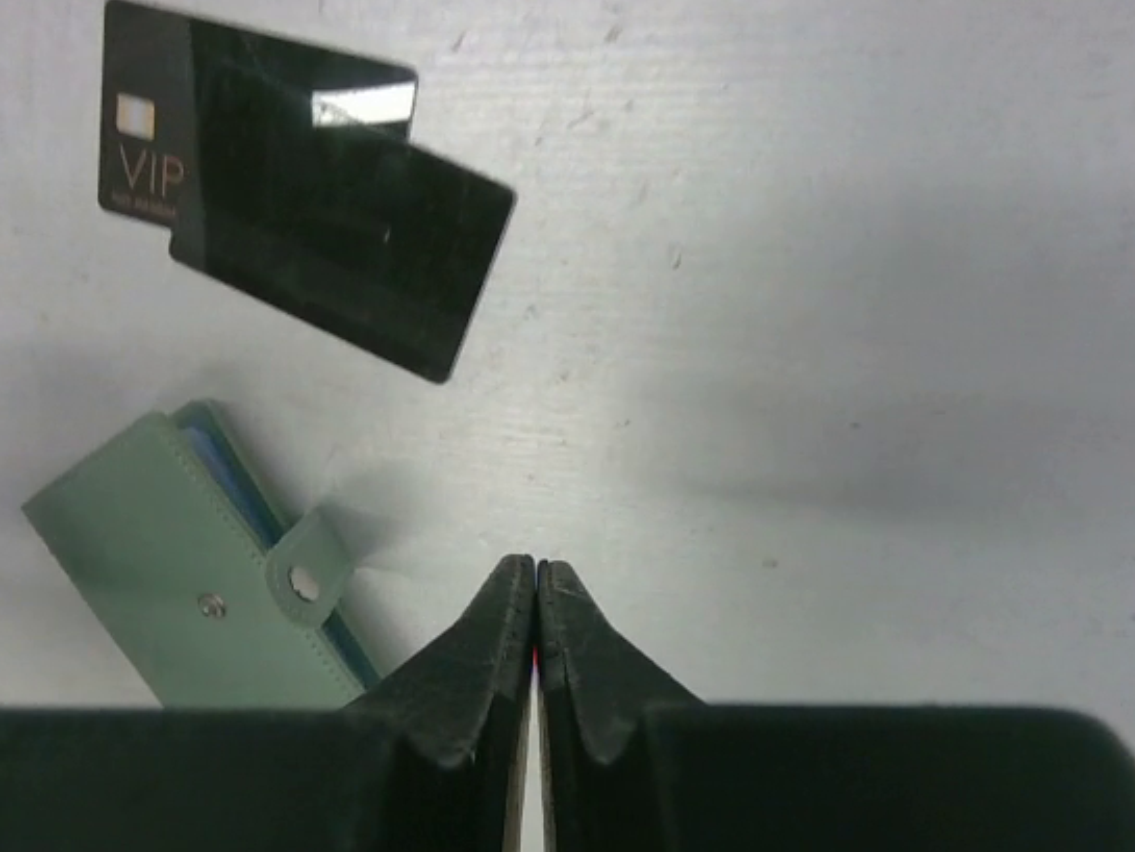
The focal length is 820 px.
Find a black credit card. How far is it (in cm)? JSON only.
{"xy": [342, 223], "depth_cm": 20.9}
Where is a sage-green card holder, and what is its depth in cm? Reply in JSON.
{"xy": [213, 592], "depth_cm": 22.6}
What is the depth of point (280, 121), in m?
0.20
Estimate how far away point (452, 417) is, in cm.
22.0
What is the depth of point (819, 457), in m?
0.20
